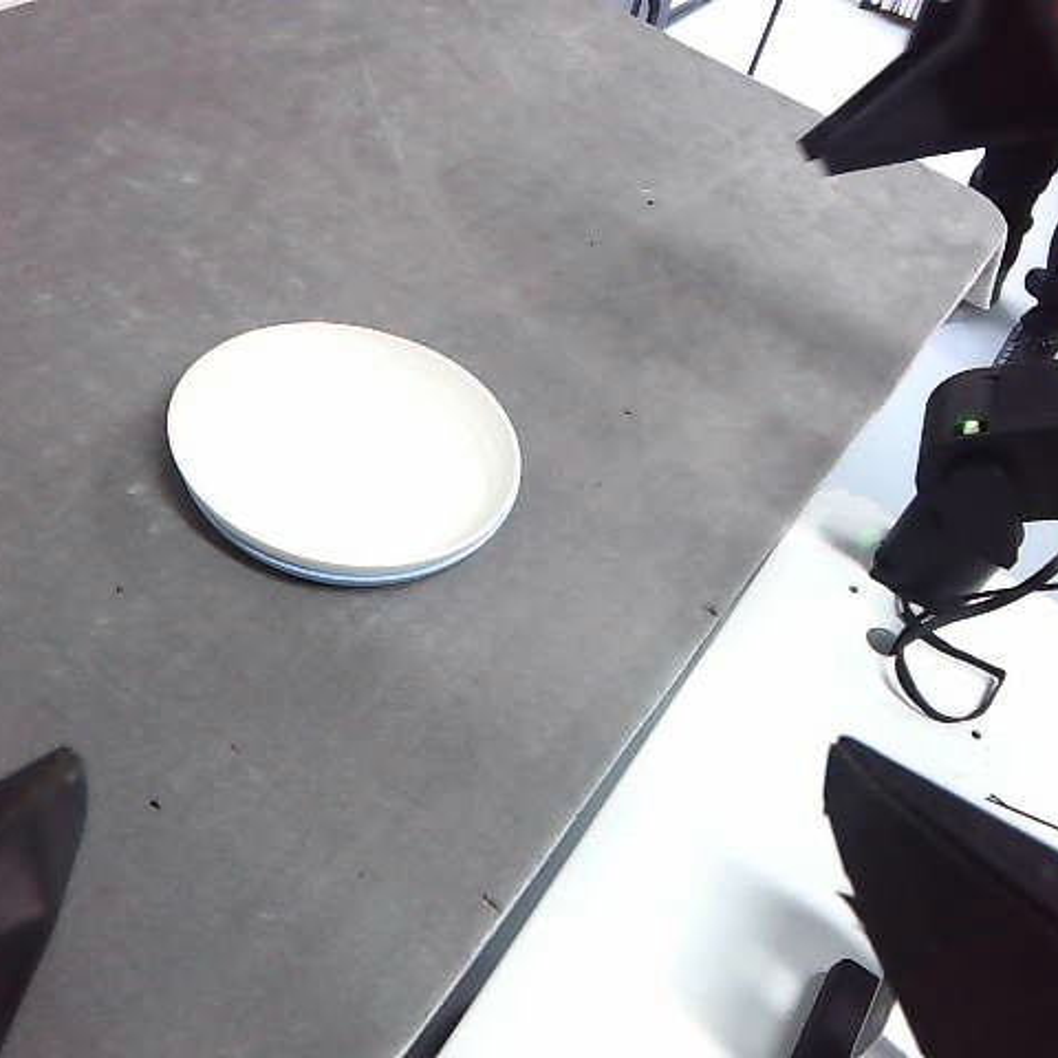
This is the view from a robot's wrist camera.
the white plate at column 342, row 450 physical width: 20.0 cm.
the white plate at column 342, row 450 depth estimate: 60.1 cm.
